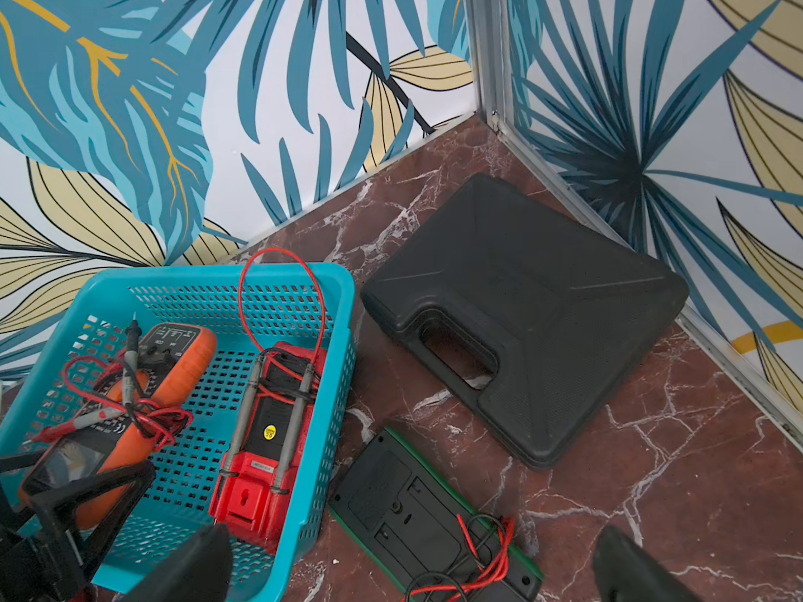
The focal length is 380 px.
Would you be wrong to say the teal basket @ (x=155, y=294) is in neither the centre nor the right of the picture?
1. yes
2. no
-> 2. no
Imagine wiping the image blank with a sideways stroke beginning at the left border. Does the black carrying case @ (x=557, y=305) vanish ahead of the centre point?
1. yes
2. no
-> 2. no
